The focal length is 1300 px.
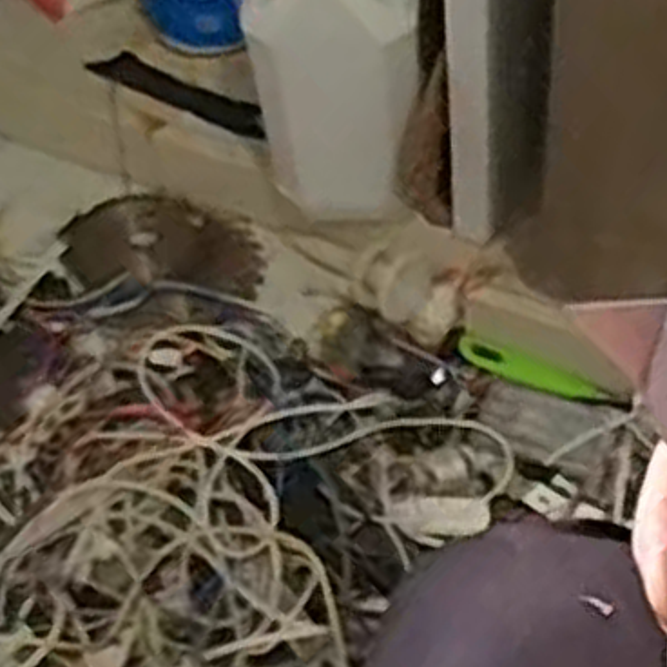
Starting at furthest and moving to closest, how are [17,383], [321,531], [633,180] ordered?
[17,383], [321,531], [633,180]

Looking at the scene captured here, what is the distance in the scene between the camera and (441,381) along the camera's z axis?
0.900m

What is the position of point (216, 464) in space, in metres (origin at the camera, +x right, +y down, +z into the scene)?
(-0.071, 0.081, 0.804)

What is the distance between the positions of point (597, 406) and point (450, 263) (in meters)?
0.149

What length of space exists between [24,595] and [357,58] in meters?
0.386

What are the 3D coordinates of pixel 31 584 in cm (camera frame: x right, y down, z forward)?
(-18.7, 15.7, 82.5)

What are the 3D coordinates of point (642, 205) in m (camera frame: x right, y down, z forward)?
(0.178, -0.074, 0.743)

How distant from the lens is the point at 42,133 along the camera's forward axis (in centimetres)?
104.2

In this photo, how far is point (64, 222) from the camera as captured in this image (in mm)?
1026

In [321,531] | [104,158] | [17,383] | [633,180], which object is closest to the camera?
[633,180]

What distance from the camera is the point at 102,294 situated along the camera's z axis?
96.2cm

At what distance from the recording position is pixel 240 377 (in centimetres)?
88.4

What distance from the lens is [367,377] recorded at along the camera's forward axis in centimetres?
90.6

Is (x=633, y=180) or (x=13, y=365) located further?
(x=13, y=365)

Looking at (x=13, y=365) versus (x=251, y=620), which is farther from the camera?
(x=13, y=365)

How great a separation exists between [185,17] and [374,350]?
0.292 m

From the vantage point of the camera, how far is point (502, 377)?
892 mm

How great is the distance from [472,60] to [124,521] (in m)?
0.350

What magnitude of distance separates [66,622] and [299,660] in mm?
150

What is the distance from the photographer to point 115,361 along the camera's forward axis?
90.9cm

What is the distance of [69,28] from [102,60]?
0.038 m

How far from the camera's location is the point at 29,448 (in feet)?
2.862

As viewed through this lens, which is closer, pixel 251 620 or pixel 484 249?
pixel 251 620
